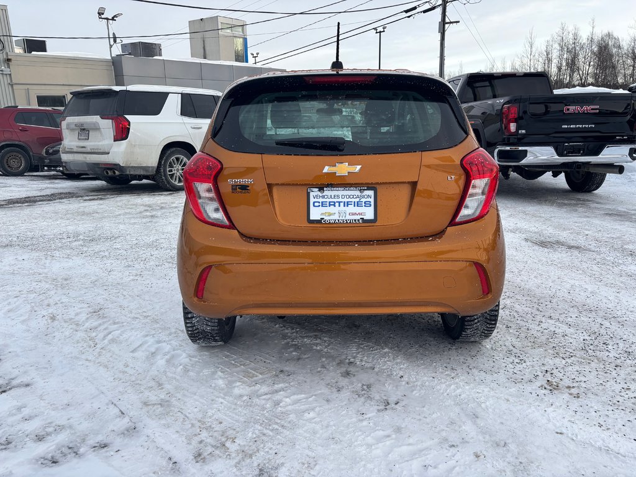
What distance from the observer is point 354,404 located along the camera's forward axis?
7.70 feet

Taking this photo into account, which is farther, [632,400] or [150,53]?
[150,53]

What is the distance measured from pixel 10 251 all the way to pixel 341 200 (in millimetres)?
4397

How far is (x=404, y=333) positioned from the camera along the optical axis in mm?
3152

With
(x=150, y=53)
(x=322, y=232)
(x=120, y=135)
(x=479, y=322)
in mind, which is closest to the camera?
(x=322, y=232)

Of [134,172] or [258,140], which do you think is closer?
[258,140]

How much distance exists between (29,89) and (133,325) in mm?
26144

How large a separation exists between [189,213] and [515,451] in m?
1.88

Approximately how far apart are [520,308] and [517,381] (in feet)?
3.57

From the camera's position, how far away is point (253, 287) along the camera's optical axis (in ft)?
7.87

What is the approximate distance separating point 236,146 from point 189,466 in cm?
148

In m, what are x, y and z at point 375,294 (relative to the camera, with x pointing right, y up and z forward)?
(0.28, -0.27, 2.37)

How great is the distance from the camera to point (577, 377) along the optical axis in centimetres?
257

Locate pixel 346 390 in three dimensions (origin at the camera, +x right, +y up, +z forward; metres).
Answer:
(0.15, -0.77, 2.47)

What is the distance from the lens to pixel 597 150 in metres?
6.99

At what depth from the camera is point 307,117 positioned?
8.27 ft

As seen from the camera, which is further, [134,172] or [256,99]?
[134,172]

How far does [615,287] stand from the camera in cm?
388

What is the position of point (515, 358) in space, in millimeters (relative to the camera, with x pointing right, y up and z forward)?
(1139, -688, 2797)

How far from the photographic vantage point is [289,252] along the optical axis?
7.76 ft

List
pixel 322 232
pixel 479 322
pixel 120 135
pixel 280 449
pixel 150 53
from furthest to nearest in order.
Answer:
pixel 150 53 > pixel 120 135 > pixel 479 322 > pixel 322 232 > pixel 280 449

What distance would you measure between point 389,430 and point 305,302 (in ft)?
2.29

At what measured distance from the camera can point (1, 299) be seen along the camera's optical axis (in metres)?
3.70
